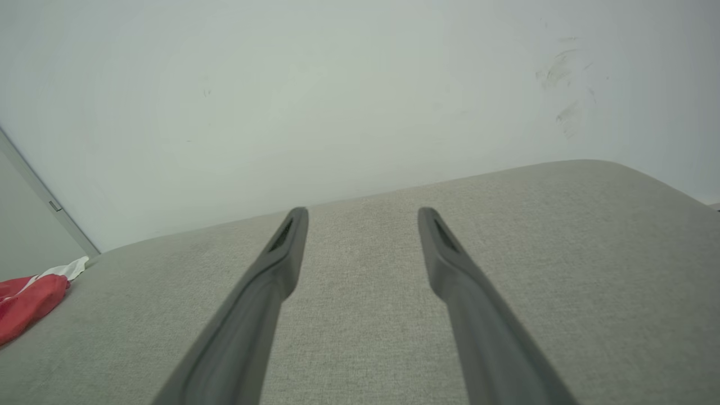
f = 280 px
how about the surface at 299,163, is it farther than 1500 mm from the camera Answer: no
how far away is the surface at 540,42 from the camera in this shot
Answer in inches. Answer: About 20.1 in.
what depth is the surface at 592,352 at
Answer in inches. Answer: It's 7.3 in away.
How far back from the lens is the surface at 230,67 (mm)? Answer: Maybe 589 mm.
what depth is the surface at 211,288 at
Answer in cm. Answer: Approximately 35.1 cm.
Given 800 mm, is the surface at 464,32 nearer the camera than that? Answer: yes
